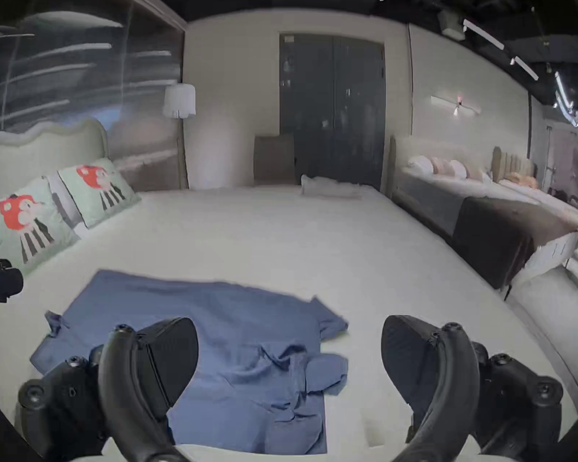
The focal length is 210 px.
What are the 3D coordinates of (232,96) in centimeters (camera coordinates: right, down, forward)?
(-75.0, -174.6, 226.2)

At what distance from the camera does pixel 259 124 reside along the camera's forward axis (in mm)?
2437

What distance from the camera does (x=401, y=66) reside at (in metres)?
1.999

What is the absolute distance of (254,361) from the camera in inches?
9.87

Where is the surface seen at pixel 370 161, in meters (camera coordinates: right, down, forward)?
(1.138, -0.977, 2.646)

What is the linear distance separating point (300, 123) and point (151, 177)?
6.375ft

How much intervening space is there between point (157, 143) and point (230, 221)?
2.025 metres

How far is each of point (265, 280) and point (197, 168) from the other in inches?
105.24

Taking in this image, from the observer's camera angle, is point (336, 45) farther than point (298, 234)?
Yes

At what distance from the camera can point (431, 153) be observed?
228.2cm

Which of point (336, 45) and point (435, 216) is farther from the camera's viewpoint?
point (336, 45)

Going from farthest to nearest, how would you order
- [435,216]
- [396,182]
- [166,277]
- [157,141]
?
[396,182], [157,141], [435,216], [166,277]

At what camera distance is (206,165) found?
260.0 centimetres

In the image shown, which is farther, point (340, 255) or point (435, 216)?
point (435, 216)

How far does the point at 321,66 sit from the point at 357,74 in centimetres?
49.5

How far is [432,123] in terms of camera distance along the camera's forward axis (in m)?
2.297

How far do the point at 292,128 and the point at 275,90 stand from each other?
573 millimetres

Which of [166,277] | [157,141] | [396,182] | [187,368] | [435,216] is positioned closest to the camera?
[187,368]

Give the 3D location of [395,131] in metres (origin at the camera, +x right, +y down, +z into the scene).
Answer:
(1.505, -1.391, 2.435)

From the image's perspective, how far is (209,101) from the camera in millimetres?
2267

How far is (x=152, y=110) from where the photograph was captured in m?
1.723

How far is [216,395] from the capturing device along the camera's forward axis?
7.91 inches

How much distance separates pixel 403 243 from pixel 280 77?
2617mm
